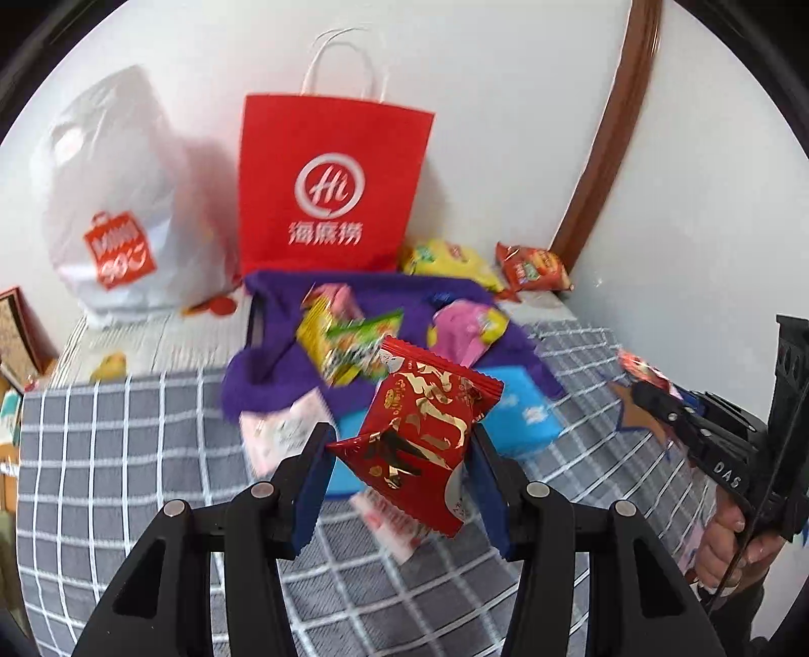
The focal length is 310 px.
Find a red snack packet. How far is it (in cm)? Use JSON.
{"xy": [408, 450], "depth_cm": 9.9}
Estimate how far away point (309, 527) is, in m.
0.08
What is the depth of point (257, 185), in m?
0.30
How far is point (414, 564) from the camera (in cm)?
19.6
